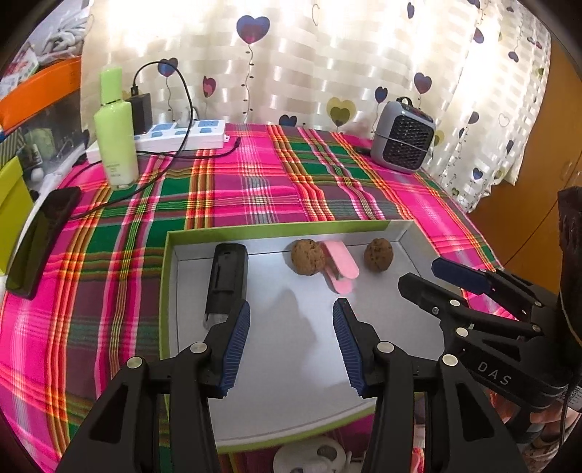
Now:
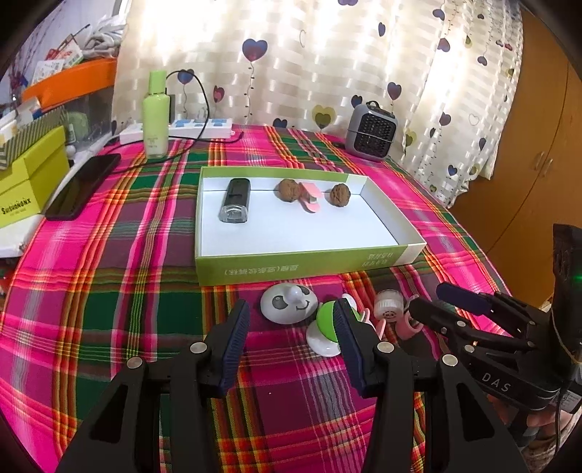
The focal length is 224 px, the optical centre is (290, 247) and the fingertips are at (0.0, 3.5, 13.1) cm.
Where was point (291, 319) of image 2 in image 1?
out of view
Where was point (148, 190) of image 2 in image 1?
[107, 257]
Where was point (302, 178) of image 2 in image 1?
[326, 233]
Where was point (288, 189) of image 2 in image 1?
[306, 262]
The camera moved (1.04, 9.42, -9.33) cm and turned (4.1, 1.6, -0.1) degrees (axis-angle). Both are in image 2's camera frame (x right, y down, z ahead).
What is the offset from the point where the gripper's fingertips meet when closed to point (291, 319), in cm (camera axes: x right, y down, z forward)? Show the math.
In image 1: out of view, so can't triangulate
Estimated depth ≈ 15.2 cm
Right of the camera ≈ 0.0 cm
Down from the camera ≈ 5.1 cm
Offset = (right, down, depth) - fingertips = (0.0, 5.1, 15.2) - (0.0, 3.5, 13.1) = (0.0, 1.6, 2.1) cm
Is that point where the fingertips would close? no
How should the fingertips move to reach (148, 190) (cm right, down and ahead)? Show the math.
In image 1: (107, 257)
Lens distortion: too large to triangulate
Estimated depth ≈ 24.5 cm
Right of the camera ≈ -18.7 cm
Down from the camera ≈ -7.4 cm
Offset = (right, down, depth) - fingertips = (-18.7, -7.4, 24.5) - (0.0, 3.5, 13.1) = (-18.7, -10.9, 11.4) cm
Is that point where the fingertips would close? no
